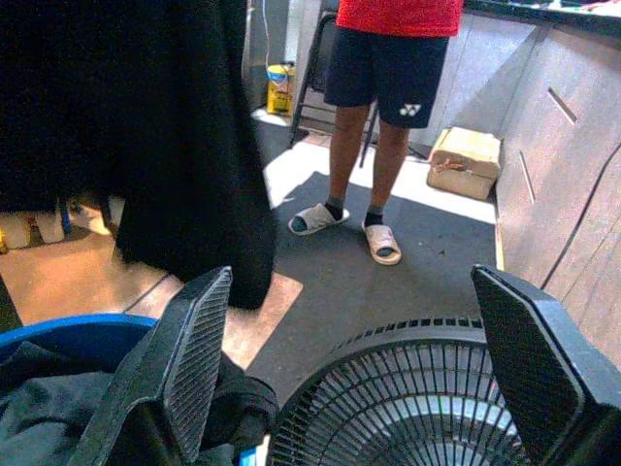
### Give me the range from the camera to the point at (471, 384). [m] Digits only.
0.278

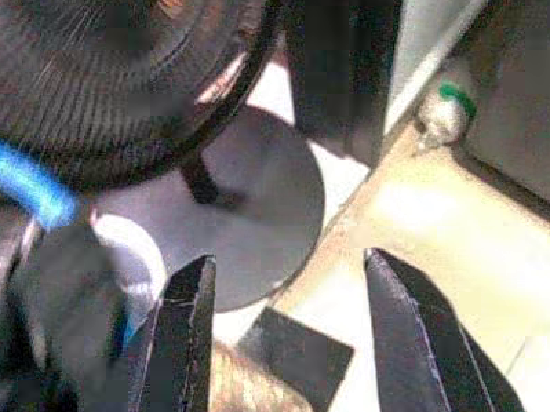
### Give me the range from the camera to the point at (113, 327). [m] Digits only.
0.233

